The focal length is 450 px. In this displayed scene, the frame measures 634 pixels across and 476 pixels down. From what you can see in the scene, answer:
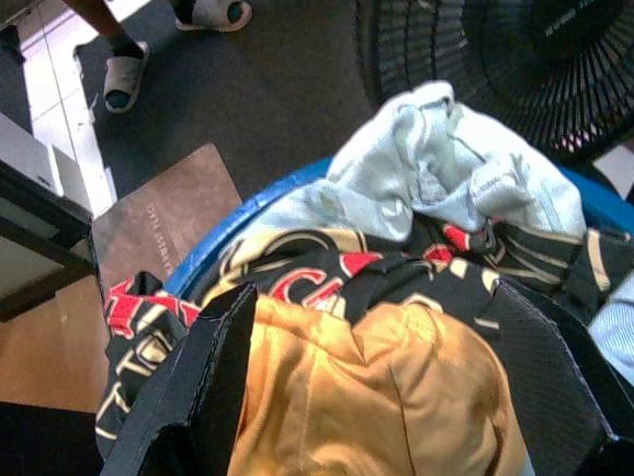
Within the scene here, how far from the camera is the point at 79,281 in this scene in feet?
3.36

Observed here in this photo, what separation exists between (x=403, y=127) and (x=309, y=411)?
6.34 inches

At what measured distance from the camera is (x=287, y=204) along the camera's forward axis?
10.02 inches

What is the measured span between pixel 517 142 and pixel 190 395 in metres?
0.22

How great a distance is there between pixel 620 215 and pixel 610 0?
0.23m

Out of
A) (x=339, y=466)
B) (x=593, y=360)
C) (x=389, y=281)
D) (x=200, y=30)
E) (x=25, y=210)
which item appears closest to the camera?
(x=593, y=360)

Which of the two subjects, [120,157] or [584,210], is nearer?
[584,210]

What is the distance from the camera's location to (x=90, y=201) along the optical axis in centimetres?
111.6

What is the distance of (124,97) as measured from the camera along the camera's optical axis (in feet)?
3.97

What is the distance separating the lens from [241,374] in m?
0.10

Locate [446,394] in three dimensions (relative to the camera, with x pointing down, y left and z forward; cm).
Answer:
(5.7, -4.8, 16.3)

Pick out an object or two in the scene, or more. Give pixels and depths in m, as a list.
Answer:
- crumpled pale blue-white shirt (434, 165): 0.253 m
- mustard-yellow garment (370, 417): 0.164 m
- black patterned cloth (326, 281): 0.215 m

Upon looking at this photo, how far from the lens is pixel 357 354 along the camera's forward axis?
17.1cm

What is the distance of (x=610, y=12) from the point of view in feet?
1.16

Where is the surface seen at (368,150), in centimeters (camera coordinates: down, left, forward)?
(-4.9, -2.9, 25.6)

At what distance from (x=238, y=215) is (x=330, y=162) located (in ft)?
0.23

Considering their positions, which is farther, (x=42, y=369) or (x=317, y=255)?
(x=42, y=369)

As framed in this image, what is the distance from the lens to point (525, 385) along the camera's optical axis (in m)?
0.09
